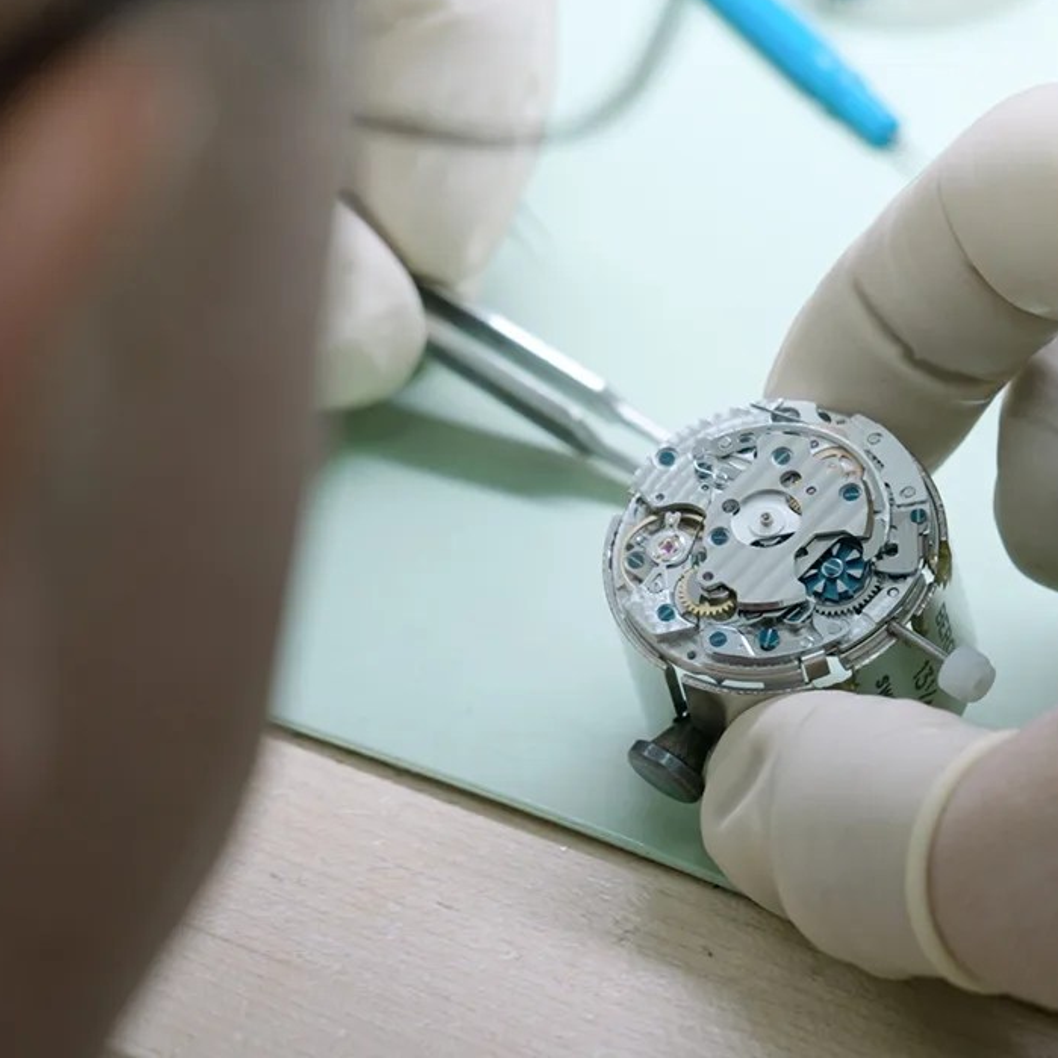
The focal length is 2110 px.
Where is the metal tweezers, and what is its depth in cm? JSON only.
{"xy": [529, 374], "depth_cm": 20.8}
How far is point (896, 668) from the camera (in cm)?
16.6
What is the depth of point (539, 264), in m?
0.227
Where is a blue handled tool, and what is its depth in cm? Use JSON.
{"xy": [789, 43], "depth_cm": 24.4}
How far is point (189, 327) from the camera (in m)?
0.093
